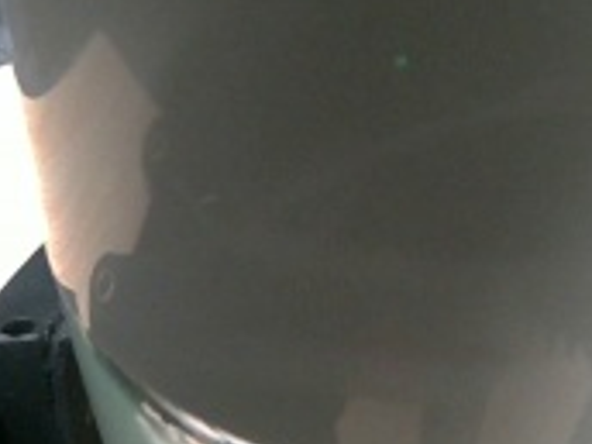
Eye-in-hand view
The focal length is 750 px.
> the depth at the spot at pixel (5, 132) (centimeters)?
About 31.8 centimeters
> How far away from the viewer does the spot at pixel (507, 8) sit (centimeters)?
About 3.7 centimeters
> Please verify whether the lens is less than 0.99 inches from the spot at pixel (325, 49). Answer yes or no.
No
